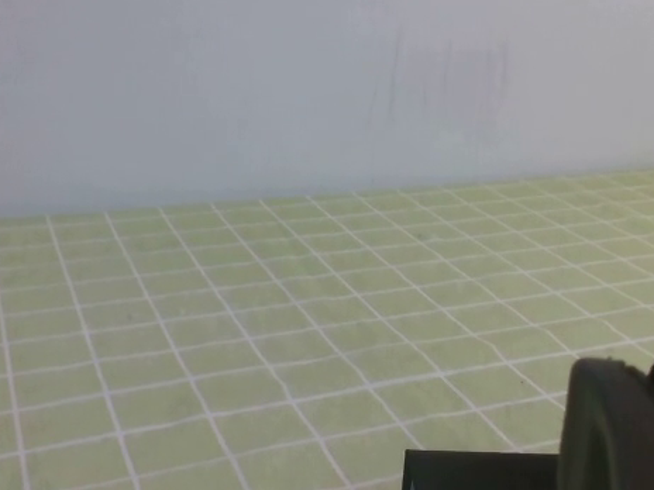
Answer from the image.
Q: camera to the spot at pixel <536, 354> distance pls
Answer in centimetres.
A: around 53.1 cm
Q: Compute the depth of the spot at pixel <354, 376> in camera coordinates. Answer in centimetres.
A: around 49.6 cm
Q: Tell me how far into the scene the spot at pixel <574, 19> sits, measured from the camera. Answer in centimetres.
A: around 82.4 cm
Q: Check: the spot at pixel <539, 104> nearer than 190 cm to camera? Return a boolean.
A: true
Q: Depth reading at the spot at pixel <202, 306>, in centimetres?
A: around 57.4 cm
Q: What's the distance from my viewpoint to the spot at pixel <347, 107>, in centimetres?
A: around 77.6 cm
Q: Distance between the spot at pixel <202, 306> and the spot at pixel <354, 376> please
Answer in centimetres.
A: around 13.2 cm
